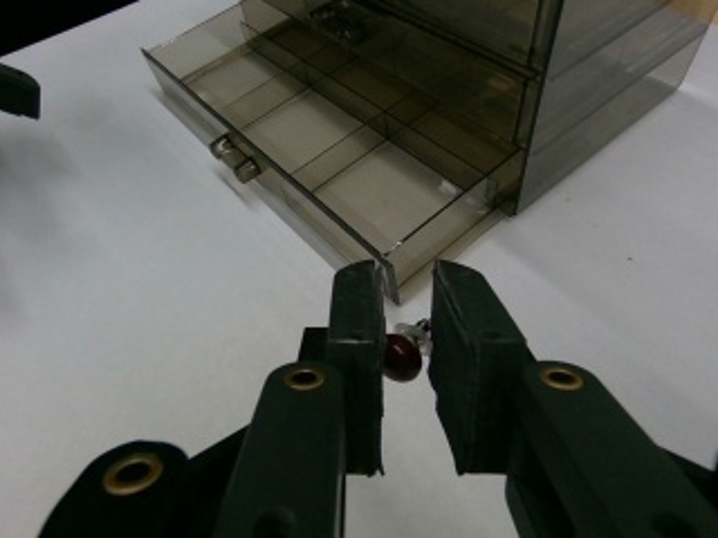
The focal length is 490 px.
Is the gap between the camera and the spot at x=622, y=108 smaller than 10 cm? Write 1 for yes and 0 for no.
0
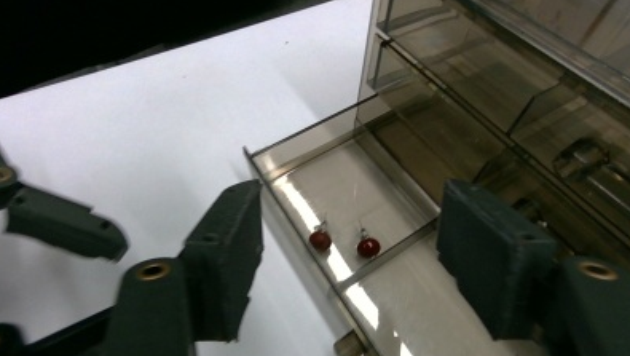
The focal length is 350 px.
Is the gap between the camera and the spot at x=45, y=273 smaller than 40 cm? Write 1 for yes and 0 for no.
1
